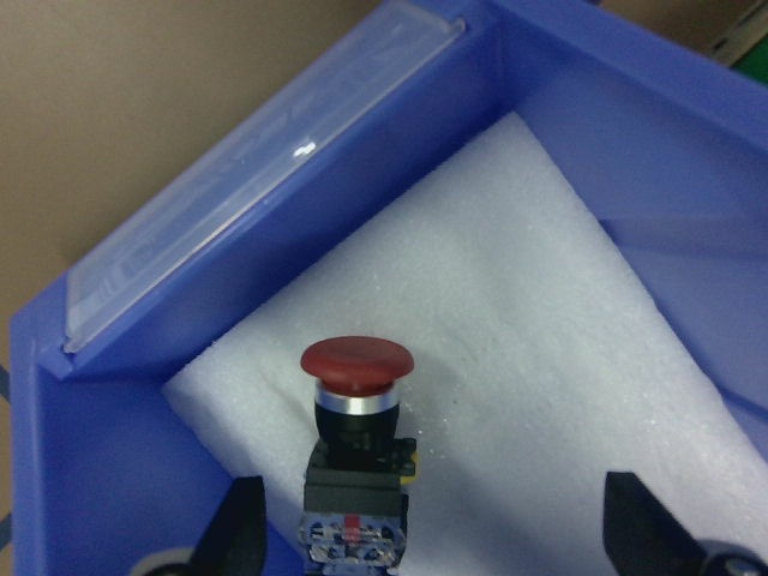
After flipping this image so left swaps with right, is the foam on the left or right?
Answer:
Left.
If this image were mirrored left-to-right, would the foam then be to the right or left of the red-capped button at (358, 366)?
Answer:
Left.
